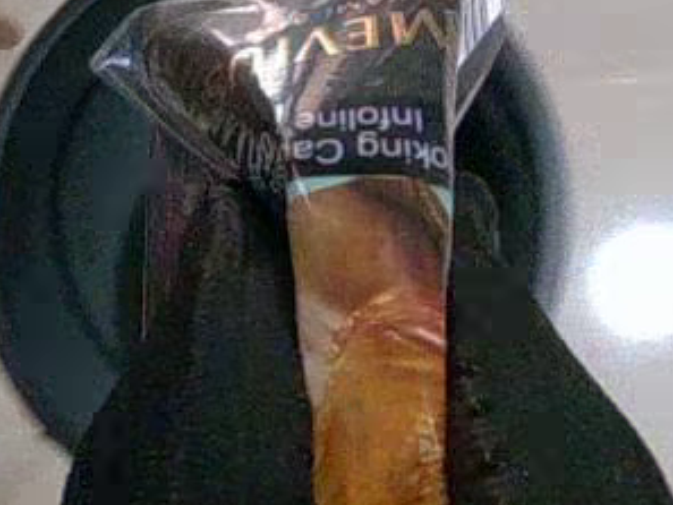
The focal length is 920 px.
Prompt: Depth estimate for the dark glossy snack wrapper located at (331, 112), please. Spell it out.
Response: seventy-four millimetres

Prompt: Looking at this photo, what's the depth of the point at (422, 157)? Spell it out.
Response: seventy-two millimetres

Prompt: What is the depth value of the point at (415, 84)? Spell it out.
Response: seventy-five millimetres

Prompt: How far away does the point at (347, 150) sit from the point where this was shot? Spell it out.
Response: seventy-two millimetres

Prompt: Which of the point at (368, 30) and the point at (656, 182) is at the greater distance from the camera?
Response: the point at (656, 182)

Prompt: Distance of the point at (404, 472) from camera < 30 millimetres? True or false?
Response: false

Prompt: Estimate the distance from the camera to the point at (350, 118). Spell it out.
Response: seventy-three millimetres

